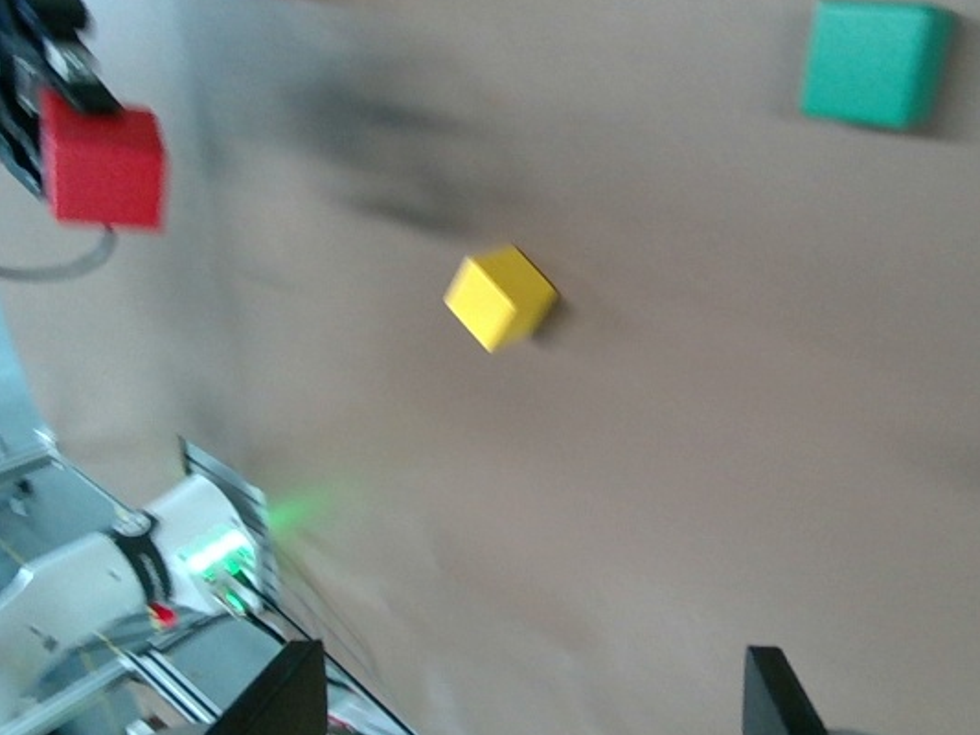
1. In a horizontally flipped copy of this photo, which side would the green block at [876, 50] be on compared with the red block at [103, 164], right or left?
left
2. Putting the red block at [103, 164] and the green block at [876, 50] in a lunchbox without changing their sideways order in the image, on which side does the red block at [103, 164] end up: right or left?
left
